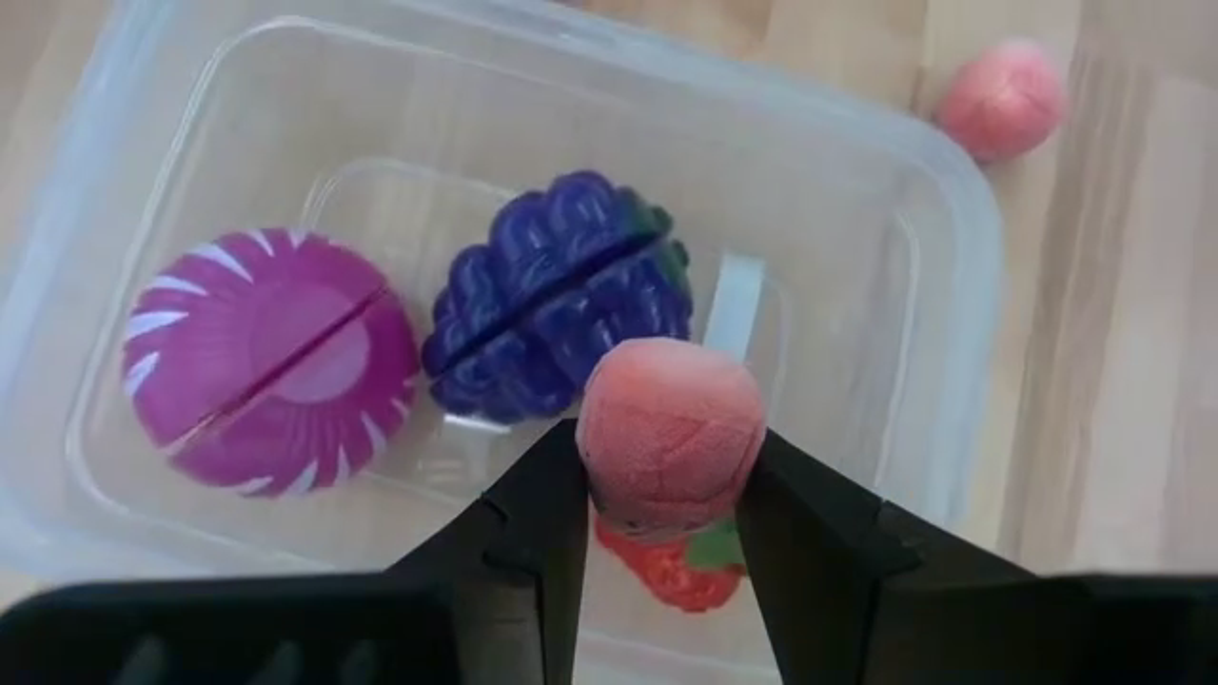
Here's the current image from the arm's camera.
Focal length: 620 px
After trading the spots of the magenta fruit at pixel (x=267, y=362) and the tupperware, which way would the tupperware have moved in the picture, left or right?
left
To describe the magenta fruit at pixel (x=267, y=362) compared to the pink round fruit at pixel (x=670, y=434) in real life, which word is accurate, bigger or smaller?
bigger
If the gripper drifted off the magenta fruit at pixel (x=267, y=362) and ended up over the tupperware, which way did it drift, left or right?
right
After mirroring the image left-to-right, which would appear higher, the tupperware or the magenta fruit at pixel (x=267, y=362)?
the tupperware
